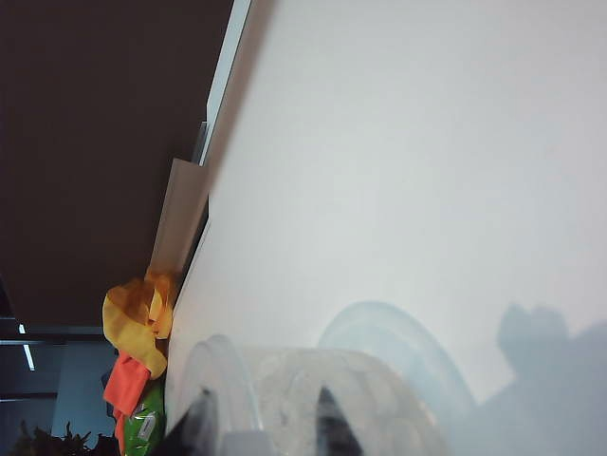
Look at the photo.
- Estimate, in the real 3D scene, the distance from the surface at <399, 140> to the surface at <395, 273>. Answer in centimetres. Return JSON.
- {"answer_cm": 6.0}
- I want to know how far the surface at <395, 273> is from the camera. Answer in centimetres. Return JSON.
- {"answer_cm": 18.8}
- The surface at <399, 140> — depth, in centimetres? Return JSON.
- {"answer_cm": 19.6}
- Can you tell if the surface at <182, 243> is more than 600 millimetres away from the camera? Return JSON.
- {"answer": true}
